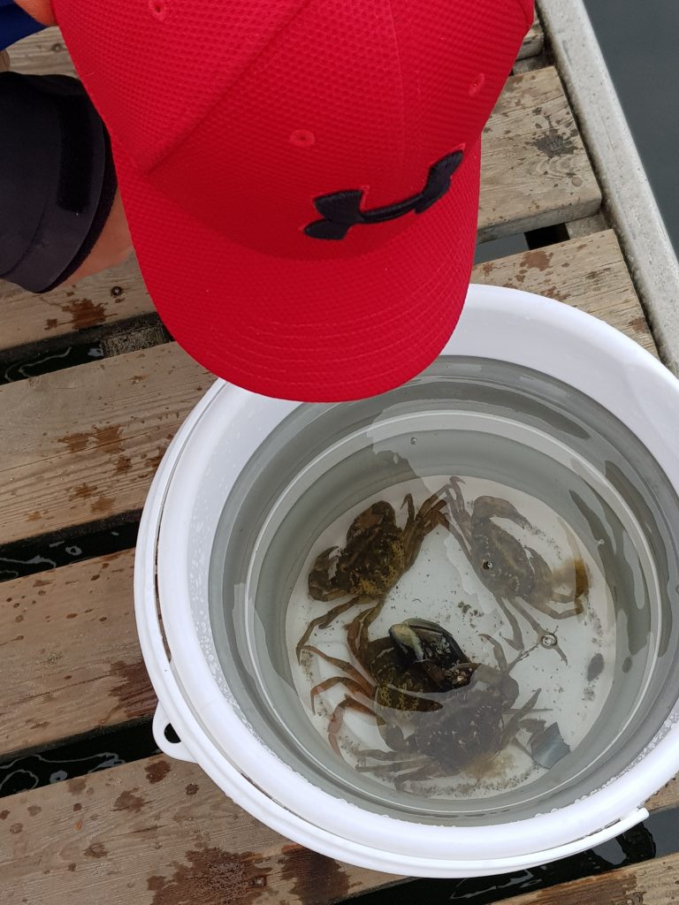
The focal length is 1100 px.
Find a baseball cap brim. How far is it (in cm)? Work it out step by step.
Pixel: (306, 297)
Edges: (148, 289), (461, 302)
Size in pixels = √((461 - 148)² + (302 - 289)²) = 313 px
Physical size ≈ 15.8 cm
Distance = focal length × physical size / size in pixels = 1100 × 15.8 / 313 = 55.5 cm
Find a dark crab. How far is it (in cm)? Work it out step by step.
Pixel: (456, 726)
Edges: (375, 775), (539, 689)
Size in pixels = √((539 - 375)² + (775 - 689)²) = 185 px
Physical size ≈ 12.6 cm
Distance = focal length × physical size / size in pixels = 1100 × 12.6 / 185 = 74.9 cm
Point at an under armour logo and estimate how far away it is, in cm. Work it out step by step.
Pixel: (351, 200)
Edges: (304, 231), (460, 162)
Size in pixels = √((460 - 304)² + (231 - 162)²) = 171 px
Physical size ≈ 7.8 cm
Distance = focal length × physical size / size in pixels = 1100 × 7.8 / 171 = 50.2 cm
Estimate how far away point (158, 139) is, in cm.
48.6
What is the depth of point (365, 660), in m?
0.76
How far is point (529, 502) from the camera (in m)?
0.78
